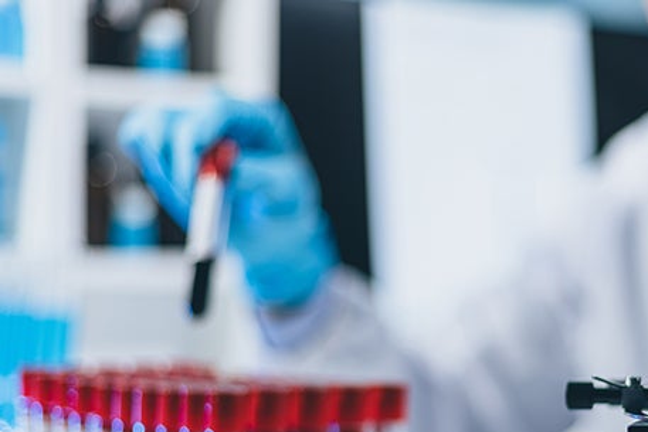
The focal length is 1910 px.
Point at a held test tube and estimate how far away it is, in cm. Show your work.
Pixel: (209, 218)
Edges: (194, 316), (221, 139)
Size in the image = √((221 − 194)² + (316 − 139)²) = 179 px
True size ≈ 10.1 cm
Distance = focal length × true size ÷ size in the image = 1910 × 10.1 ÷ 179 = 107.8 cm
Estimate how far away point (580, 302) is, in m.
1.462
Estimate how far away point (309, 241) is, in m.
1.377
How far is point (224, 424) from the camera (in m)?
0.907
